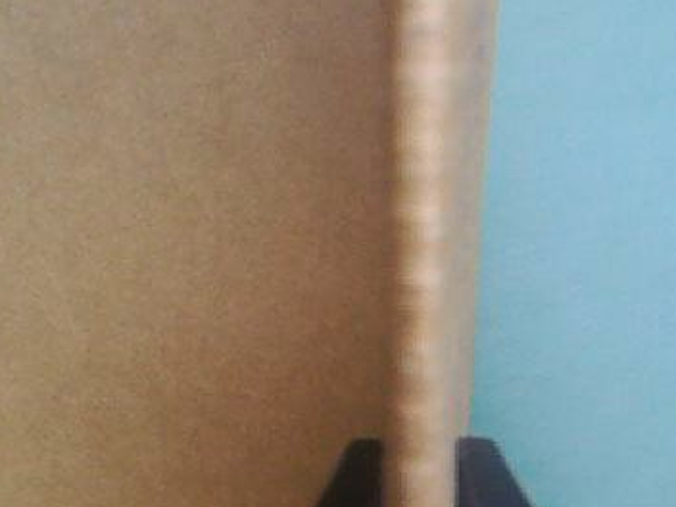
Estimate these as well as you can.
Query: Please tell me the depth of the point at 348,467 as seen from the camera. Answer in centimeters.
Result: 10.8cm
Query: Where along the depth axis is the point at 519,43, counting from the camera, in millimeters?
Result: 328mm
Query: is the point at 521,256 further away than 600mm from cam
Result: No
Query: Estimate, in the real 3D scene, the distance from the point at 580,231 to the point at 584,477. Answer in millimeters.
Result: 82mm
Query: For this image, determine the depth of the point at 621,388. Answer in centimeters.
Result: 31.1cm
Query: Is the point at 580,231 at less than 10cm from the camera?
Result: No
